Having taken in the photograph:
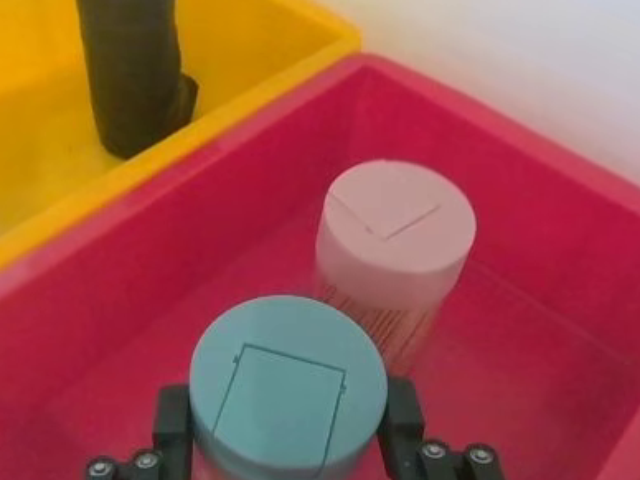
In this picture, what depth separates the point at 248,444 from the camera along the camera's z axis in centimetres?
14.8

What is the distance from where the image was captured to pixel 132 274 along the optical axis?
23.5 cm

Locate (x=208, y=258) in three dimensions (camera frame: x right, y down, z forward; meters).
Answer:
(-0.047, 0.008, 0.273)

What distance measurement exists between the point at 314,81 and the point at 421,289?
115 mm

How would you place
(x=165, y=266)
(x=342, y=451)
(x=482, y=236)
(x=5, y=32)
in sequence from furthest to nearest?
(x=5, y=32) → (x=482, y=236) → (x=165, y=266) → (x=342, y=451)

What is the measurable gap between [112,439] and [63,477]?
0.071 ft

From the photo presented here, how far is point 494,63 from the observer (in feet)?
1.018

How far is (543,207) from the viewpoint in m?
0.267

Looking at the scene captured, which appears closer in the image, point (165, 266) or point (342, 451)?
point (342, 451)

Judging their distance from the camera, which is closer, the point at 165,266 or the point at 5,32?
the point at 165,266

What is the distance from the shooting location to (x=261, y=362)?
16.1 cm

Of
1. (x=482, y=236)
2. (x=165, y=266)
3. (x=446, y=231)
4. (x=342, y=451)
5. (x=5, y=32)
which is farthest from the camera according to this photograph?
(x=5, y=32)

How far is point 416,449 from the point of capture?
15.1 cm

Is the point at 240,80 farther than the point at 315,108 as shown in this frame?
Yes

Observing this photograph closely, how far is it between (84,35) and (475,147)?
17.6 cm

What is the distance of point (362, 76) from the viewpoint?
0.951 ft

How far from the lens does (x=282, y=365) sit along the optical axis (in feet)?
0.527

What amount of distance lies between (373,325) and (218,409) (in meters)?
0.079

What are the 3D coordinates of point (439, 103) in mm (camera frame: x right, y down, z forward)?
(48, -56, 275)

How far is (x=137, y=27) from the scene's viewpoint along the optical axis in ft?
0.905

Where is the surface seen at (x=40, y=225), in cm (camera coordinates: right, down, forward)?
(-9.3, -0.5, 20.8)

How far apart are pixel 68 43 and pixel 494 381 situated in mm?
296

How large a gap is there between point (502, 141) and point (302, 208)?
9.8 centimetres
